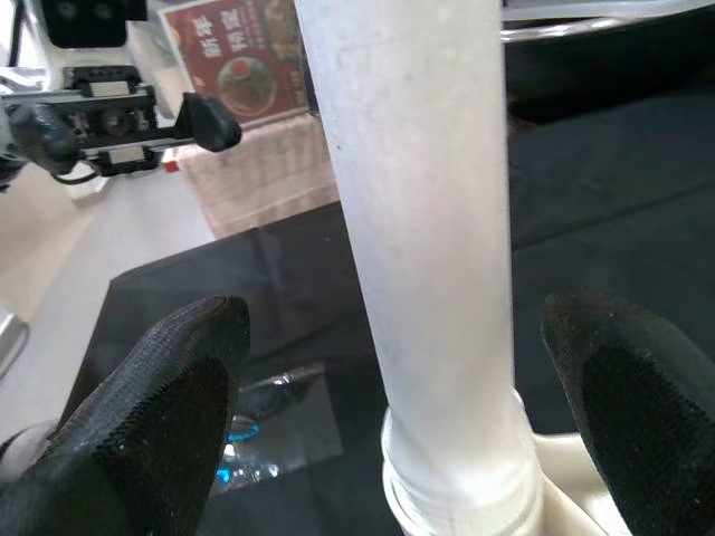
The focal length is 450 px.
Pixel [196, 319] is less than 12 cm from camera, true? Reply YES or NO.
YES
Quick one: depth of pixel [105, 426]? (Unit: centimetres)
5.8 cm
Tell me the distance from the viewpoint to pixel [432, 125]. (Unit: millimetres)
81 mm
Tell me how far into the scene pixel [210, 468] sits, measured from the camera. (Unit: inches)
3.0 in
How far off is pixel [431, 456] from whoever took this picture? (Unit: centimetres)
11.3 cm
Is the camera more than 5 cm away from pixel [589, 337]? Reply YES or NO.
YES
